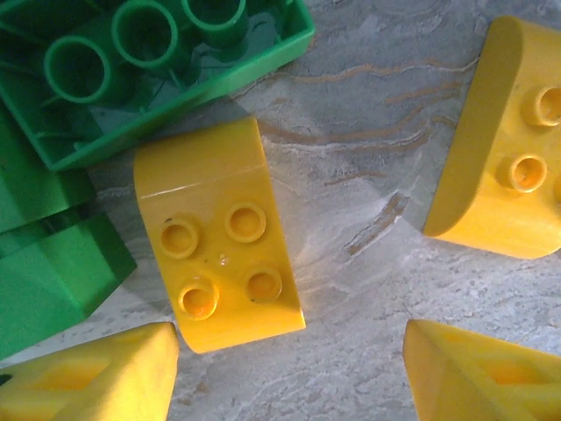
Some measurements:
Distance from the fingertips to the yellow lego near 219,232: 0.036 meters.
